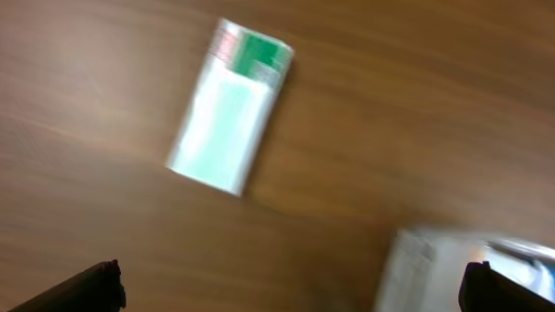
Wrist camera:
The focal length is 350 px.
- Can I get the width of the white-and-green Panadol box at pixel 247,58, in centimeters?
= 5
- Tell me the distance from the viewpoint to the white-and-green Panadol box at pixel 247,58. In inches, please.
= 10
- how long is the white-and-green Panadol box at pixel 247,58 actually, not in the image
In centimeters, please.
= 12
